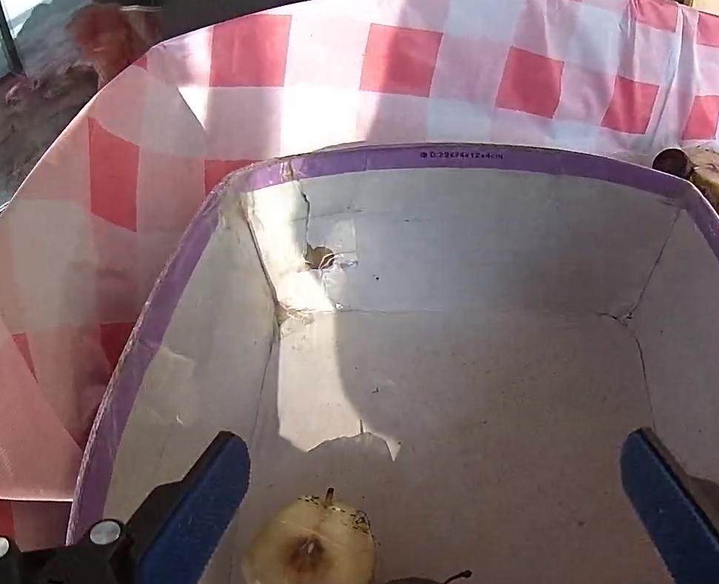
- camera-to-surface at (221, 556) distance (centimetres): 20.5
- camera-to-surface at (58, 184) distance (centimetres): 17.4
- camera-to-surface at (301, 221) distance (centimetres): 25.1
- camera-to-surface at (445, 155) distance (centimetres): 21.7
